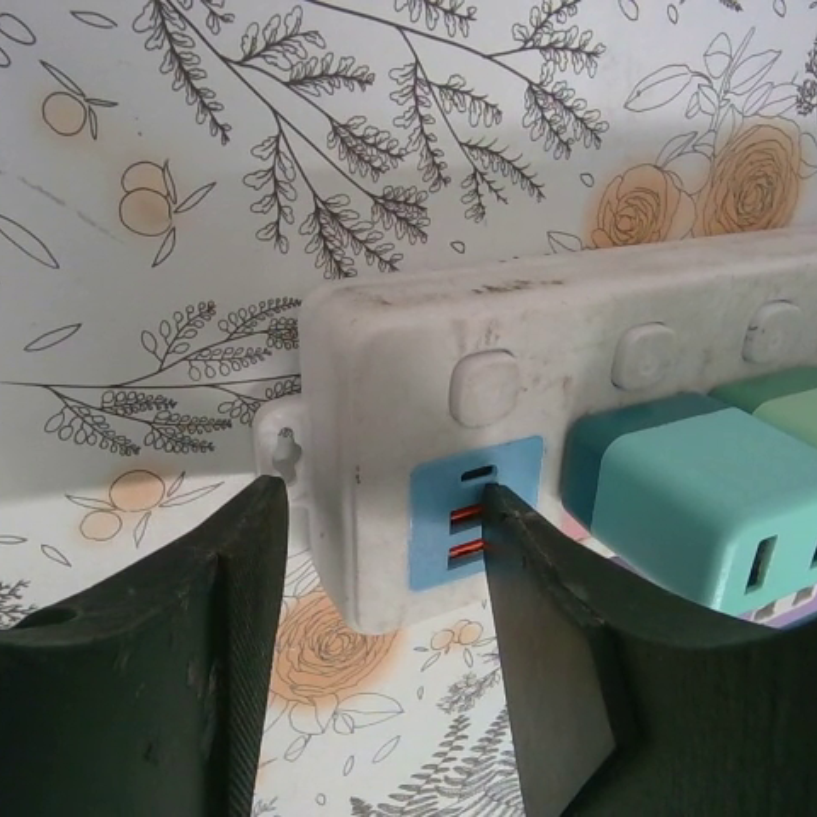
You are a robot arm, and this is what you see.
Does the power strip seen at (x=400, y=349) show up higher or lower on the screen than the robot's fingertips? higher
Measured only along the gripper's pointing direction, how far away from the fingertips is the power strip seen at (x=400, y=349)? ~7 mm
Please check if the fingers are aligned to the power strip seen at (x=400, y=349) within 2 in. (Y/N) Y
